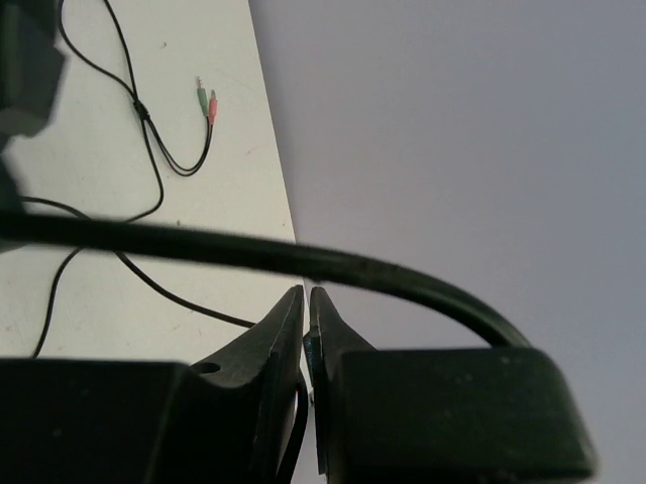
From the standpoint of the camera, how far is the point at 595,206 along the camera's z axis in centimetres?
45.0

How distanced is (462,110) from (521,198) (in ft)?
0.43

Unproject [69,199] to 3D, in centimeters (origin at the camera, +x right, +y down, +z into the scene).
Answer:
(-24.3, -4.7, 37.4)

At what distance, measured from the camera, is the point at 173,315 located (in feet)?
1.57

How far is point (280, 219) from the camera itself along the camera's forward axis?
2.119 ft

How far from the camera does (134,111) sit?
1.403 feet

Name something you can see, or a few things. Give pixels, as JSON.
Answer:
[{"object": "headset", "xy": [252, 253]}, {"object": "thin black cable", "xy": [301, 388]}]

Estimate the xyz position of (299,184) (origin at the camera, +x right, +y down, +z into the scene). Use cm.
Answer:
(-3.9, -10.5, 64.9)

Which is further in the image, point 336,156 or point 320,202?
point 320,202

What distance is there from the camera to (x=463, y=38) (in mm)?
457

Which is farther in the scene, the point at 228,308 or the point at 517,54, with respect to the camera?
the point at 228,308

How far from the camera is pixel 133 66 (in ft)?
1.39

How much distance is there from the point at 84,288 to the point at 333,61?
1.388 ft

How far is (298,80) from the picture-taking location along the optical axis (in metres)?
0.58

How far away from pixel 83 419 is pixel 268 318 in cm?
7.4

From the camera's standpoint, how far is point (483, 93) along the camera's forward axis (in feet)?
1.53

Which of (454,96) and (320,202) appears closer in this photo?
(454,96)

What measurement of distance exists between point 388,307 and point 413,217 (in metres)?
0.16
